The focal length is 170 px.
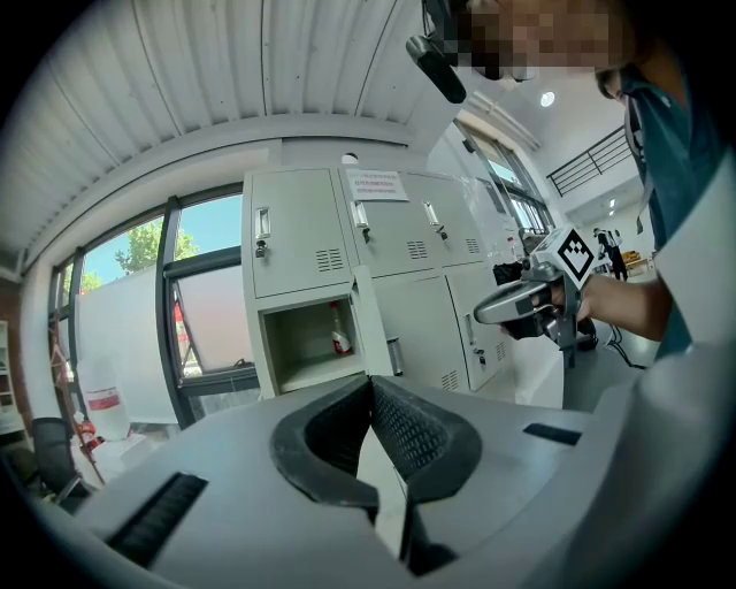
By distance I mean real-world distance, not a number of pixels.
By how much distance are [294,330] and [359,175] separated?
2.338ft

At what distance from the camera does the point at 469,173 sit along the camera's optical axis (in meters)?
1.612

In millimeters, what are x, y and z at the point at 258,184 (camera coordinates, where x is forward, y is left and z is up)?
(462, 362, 355)

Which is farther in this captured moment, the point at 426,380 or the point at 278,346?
the point at 278,346

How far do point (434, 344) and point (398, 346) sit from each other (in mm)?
128

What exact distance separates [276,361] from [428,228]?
69.3 centimetres

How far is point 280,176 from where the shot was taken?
48.9cm

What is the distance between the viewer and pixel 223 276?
3.574 feet

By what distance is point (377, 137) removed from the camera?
1243 millimetres

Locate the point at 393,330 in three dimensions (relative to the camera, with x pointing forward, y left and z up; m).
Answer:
(0.490, -0.074, -0.111)

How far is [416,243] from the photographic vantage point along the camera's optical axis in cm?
58.0

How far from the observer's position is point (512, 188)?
2469mm

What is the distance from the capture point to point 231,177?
3.593 feet

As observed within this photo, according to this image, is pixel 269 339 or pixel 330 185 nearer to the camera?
pixel 269 339

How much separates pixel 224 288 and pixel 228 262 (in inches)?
7.74

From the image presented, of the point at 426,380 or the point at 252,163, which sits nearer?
the point at 426,380

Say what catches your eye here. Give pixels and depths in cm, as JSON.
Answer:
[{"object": "small red-and-white bottle", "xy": [342, 334], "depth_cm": 71.3}]

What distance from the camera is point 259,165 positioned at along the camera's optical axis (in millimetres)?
1100
